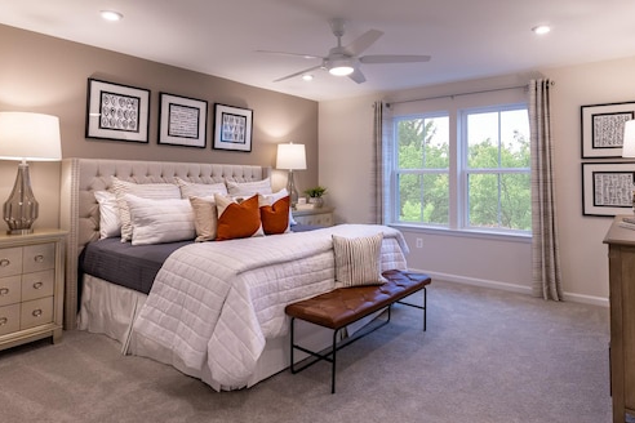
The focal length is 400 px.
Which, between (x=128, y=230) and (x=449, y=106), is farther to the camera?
(x=449, y=106)

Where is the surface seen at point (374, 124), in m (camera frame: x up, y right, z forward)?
(1.18, 0.79, 5.38)

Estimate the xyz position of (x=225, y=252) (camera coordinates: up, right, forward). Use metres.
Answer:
(-0.26, -0.58, 2.59)

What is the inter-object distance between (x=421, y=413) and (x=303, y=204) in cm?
375

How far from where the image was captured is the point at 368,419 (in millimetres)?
2063

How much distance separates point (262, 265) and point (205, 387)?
81 cm

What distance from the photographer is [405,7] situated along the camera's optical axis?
9.16 feet

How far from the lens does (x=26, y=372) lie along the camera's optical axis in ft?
8.90

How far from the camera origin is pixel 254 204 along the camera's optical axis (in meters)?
3.49

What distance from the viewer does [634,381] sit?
72.5 inches

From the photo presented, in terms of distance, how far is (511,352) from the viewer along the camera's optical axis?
2833 millimetres

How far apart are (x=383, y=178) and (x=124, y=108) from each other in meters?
3.11

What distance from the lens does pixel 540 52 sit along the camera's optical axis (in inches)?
144

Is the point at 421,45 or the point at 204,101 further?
the point at 204,101

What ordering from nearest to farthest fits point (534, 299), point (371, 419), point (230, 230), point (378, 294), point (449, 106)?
point (371, 419) < point (378, 294) < point (230, 230) < point (534, 299) < point (449, 106)

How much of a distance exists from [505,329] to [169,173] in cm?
352

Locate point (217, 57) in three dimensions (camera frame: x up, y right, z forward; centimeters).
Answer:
(152, -98, 403)

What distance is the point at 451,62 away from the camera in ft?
13.1

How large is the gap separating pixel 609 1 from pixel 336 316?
9.24ft

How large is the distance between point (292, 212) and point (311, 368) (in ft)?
8.33

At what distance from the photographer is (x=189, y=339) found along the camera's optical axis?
2.36 m

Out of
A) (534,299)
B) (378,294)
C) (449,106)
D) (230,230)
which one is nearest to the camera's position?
(378,294)
